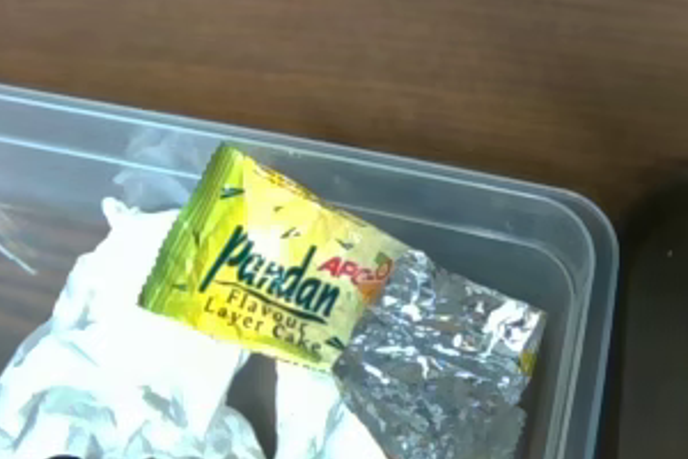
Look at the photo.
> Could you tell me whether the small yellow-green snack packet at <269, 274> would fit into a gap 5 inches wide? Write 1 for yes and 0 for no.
1
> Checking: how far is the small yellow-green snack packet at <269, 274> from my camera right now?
24.1 centimeters, roughly.
